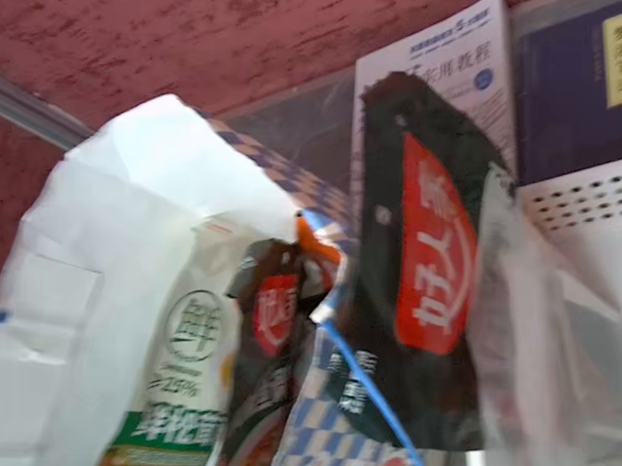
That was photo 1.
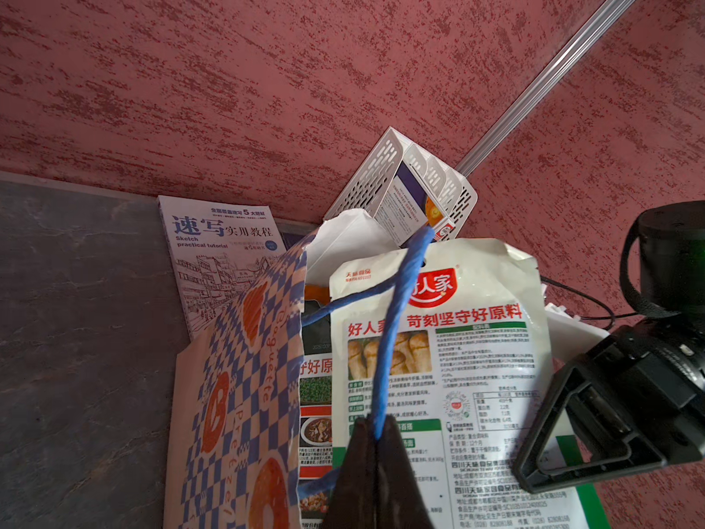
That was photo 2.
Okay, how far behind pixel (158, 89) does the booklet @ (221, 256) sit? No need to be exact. Close to 8 cm.
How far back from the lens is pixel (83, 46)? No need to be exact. Somewhere near 36 cm.
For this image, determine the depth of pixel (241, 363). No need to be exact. I'd say 23 cm.
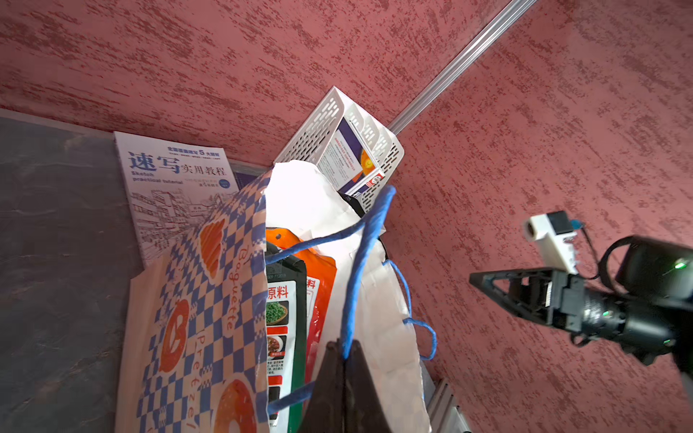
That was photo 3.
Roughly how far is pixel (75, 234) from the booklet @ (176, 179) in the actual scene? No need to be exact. I get 16 cm.
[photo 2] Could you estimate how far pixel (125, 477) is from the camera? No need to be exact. About 30 cm.
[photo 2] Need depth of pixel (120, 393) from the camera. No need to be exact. Approximately 34 cm.
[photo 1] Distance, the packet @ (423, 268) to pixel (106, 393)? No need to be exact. Looks like 28 cm.
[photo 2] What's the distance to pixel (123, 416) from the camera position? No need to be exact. It's about 33 cm away.
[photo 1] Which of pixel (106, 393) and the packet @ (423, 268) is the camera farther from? Pixel (106, 393) is farther.
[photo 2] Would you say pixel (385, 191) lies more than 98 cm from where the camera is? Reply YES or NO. NO
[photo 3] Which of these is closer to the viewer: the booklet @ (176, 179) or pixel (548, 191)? The booklet @ (176, 179) is the nearer one.
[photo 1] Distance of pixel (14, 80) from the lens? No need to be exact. Estimated at 90 cm.
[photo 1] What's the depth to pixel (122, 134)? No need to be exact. The depth is 34 cm.
